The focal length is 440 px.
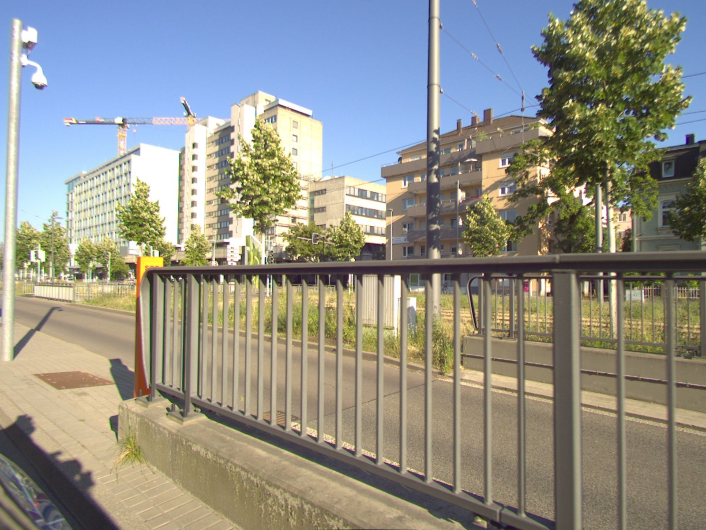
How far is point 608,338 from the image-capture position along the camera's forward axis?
5.96 metres

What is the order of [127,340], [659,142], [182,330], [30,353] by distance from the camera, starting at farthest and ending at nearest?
[182,330]
[127,340]
[30,353]
[659,142]

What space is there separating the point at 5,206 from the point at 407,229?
4727 centimetres

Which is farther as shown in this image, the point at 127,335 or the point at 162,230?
the point at 162,230

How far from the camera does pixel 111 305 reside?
18692 mm

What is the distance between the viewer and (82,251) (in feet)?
229

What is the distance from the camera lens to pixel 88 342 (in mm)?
10020

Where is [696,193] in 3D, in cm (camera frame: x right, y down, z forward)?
(1383, -278, 1716)

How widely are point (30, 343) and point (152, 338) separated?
230 cm

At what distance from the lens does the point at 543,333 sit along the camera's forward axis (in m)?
6.53

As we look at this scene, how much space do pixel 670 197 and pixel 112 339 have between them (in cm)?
3943

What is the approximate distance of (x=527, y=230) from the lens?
35.4m

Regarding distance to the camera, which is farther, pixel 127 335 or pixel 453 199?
pixel 453 199

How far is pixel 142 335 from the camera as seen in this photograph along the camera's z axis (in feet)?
36.7

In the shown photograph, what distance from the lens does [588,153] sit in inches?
291

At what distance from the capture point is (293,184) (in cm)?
1442

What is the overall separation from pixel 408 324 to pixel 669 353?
436 cm

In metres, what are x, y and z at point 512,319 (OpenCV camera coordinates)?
(5.60, 1.85, 15.19)

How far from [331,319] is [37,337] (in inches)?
257

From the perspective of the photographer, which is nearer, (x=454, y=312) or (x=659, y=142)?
(x=659, y=142)

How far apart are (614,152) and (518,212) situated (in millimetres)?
36541

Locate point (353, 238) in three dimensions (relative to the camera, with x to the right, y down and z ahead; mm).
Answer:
(57, -1866, 31618)

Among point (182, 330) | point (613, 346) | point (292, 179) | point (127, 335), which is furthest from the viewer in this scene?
point (292, 179)
